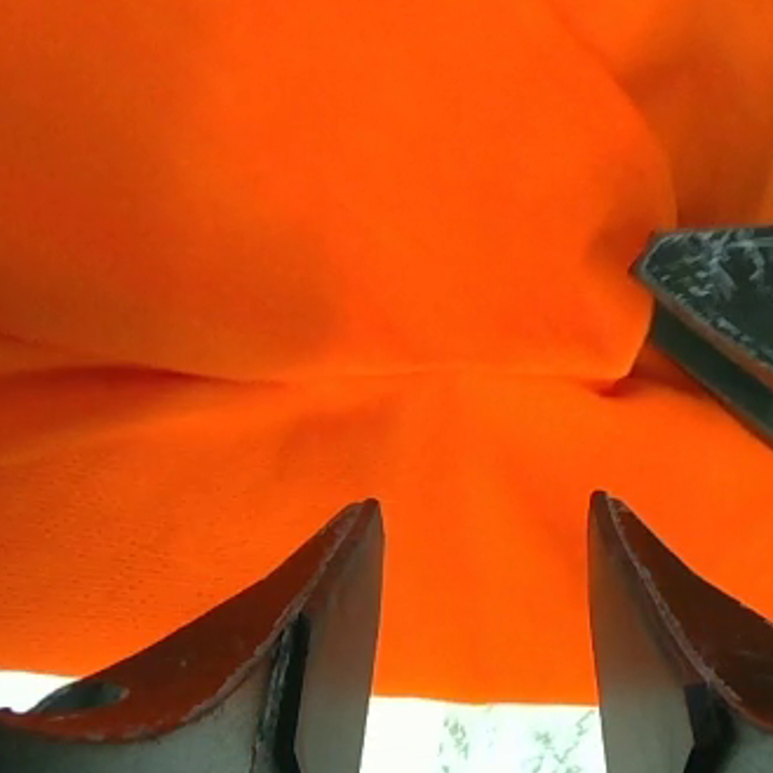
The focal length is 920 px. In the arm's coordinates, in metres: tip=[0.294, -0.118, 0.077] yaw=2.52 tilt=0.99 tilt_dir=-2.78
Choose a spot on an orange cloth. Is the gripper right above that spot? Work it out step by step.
Orange cloth: at (198, 196)
Where the gripper would land: (314, 477)
Gap right in the image ≈ -0.025 m
Gap up in the image ≈ 0.055 m
Image right, in the arm's axes = (cos(yaw), sin(yaw)) = (cos(2.52), sin(2.52)) = (-0.813, 0.582)
Image up, in the arm's axes = (-sin(yaw), cos(yaw)) = (-0.582, -0.813)
Move = gap right × image right + gap up × image up = -0.025 × (-0.813, 0.582) + 0.055 × (-0.582, -0.813) = (-0.012, -0.059) m
New position = tip + move = (0.294, -0.118) + (-0.012, -0.059) = (0.282, -0.177) m
Length of the move = √((-0.012)² + (-0.059)²) = 0.060 m
Lined up (within 0.02 m)? 0.060 ≥ 0.02, so no
